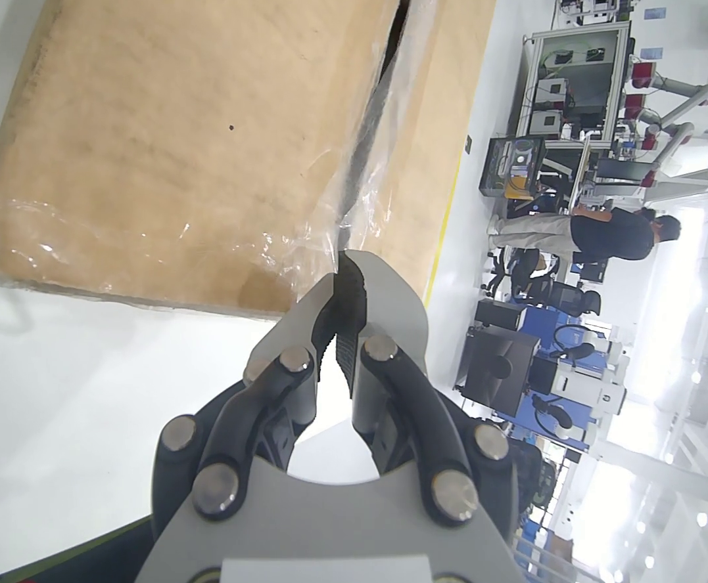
Which is closer: point (534, 64), the box at (197, 138)? Tell me briefly. The box at (197, 138), by the look of it.
Could you estimate how far point (515, 318) is from the camera in m? A rough figure will do. Answer in a sentence. That's 3.5 m.
What's the range from the camera to point (586, 377) in m? A rough figure will do. Tell me briefly. About 3.1 m from the camera.
